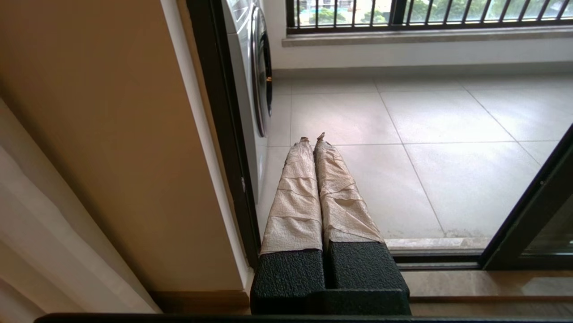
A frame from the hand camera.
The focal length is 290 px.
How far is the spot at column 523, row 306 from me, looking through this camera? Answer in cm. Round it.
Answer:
91
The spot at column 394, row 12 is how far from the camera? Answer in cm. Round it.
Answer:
208
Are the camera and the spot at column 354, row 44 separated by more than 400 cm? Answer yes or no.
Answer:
No
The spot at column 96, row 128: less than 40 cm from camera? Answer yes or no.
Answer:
No
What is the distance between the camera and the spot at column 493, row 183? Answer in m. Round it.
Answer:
1.33
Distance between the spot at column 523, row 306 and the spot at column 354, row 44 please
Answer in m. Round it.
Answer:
1.78
